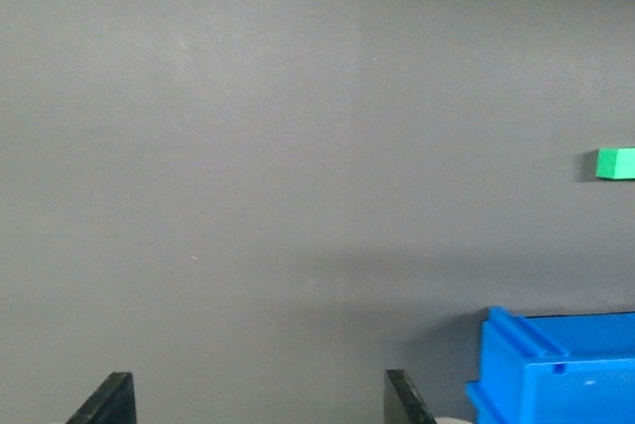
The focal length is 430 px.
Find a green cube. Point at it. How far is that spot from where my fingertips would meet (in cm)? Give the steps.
Where the fingertips would meet: at (260, 399), depth ~ 16.4 cm
Green cube: at (617, 163), depth ~ 50.2 cm
Ahead = object depth - fingertip depth = 50.2 - 16.4 = 33.8 cm
Right of the fingertips ~ 40.0 cm
Down from the fingertips ~ -15.0 cm
Straight-line distance = sqrt(ahead**2 + right**2 + down**2) = sqrt(33.8**2 + 40.0**2 + (-15.0)**2) = 54.5 cm
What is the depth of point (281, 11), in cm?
50.3
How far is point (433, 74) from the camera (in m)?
0.517
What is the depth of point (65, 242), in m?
0.569
